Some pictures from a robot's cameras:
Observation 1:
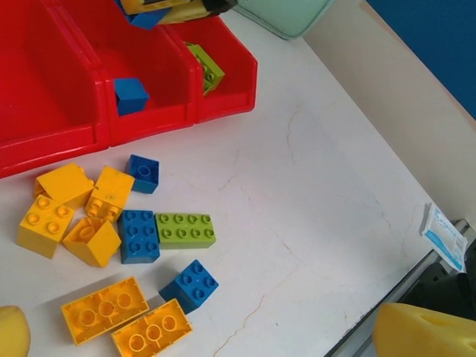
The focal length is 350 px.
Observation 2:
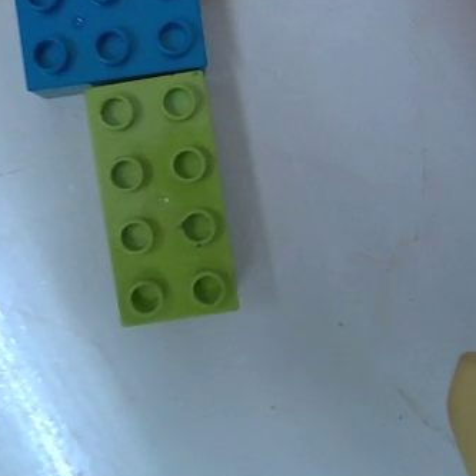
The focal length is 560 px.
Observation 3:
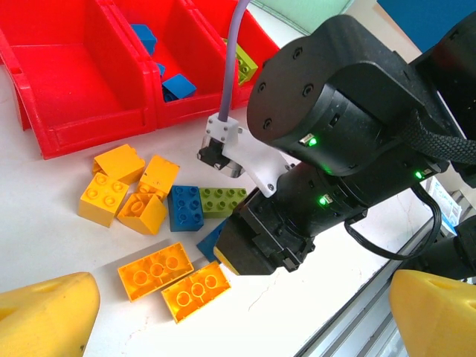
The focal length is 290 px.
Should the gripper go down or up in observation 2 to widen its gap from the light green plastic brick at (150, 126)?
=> Down
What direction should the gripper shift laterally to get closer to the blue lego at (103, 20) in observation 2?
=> Left
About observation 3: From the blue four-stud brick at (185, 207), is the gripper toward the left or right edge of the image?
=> Right
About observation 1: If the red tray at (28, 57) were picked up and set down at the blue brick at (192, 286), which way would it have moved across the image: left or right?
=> Right
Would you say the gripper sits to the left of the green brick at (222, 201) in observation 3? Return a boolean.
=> False
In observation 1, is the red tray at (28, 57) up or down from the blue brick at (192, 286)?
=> Up
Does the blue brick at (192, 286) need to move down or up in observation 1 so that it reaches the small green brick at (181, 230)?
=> Up
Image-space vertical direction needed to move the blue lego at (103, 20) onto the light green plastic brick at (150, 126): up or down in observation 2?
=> Down
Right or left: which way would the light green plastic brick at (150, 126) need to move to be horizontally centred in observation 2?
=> Right
